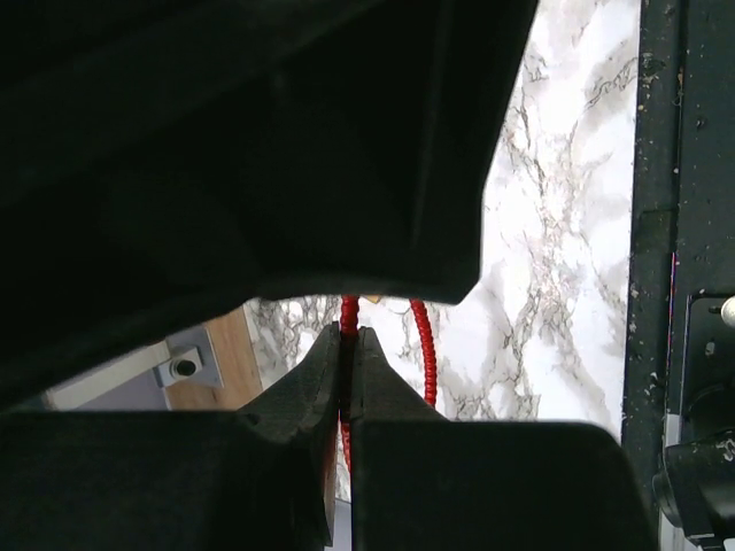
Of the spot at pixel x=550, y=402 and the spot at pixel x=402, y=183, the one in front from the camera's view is the spot at pixel x=402, y=183.
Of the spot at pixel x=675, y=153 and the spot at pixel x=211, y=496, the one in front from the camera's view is the spot at pixel x=211, y=496.
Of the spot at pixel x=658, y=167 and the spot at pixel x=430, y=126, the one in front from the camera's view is the spot at pixel x=430, y=126.
